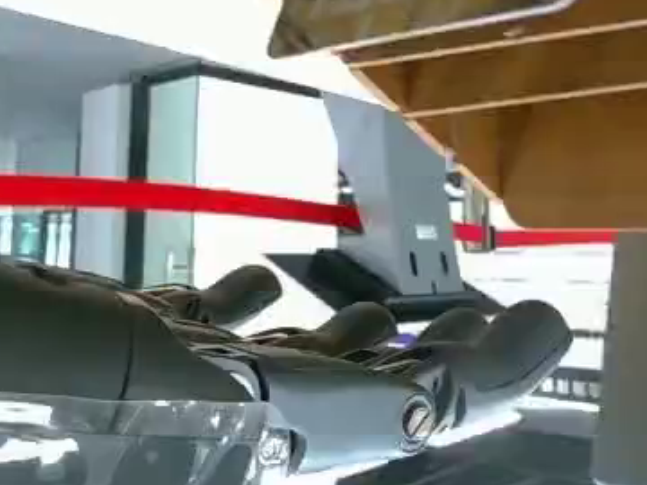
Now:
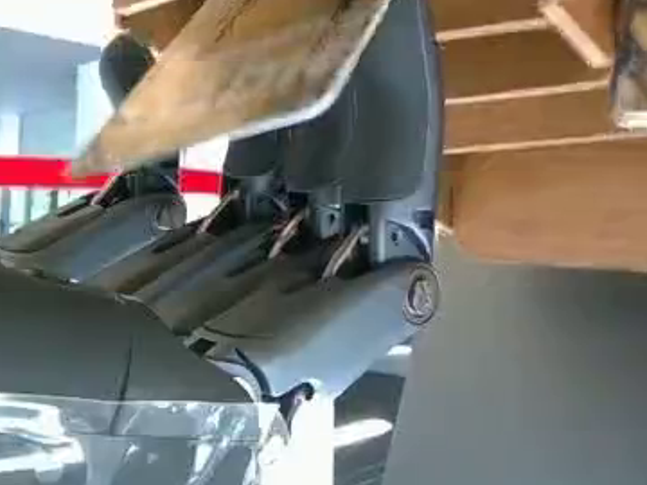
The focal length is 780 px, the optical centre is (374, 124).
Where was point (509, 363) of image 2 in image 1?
out of view
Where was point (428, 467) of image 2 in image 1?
[639, 412]
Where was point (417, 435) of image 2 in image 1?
[625, 385]
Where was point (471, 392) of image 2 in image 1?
out of view
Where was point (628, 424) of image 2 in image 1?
out of view
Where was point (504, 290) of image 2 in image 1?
out of view
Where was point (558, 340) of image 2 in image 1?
out of view
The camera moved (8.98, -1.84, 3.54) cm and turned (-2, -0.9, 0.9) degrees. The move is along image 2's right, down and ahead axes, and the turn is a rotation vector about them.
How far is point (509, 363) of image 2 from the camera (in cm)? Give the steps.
In image 1: out of view, so can't triangulate
Depth by eye ≈ 26.2 cm
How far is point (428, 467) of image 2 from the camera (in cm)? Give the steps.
In image 1: (639, 412)
Lens distortion: small
With the camera's turn undone = (639, 412) rotated by (2, 0.9, -0.9) degrees = (654, 379)
Disparity in x = 654 − 428 = 226 px
Pixels from centre = 654 − 374 = 280 px
Depth = (focal length × move right − pixels from centre × move ahead) ÷ disparity = (780 × 8.98 − 280 × 3.54) ÷ 226 = (7004.4 − 991.2) ÷ 226 = 6013.2 ÷ 226 = 26.6 cm
